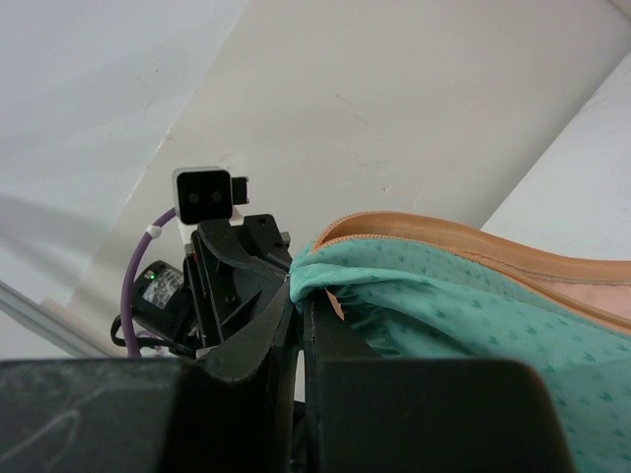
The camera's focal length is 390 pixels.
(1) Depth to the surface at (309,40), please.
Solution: approx. 0.660 meters
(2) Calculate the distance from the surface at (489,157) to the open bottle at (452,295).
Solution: I don't see an open bottle.
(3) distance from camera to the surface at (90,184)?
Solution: approx. 0.756 meters
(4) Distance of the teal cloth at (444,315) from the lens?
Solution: approx. 0.123 meters
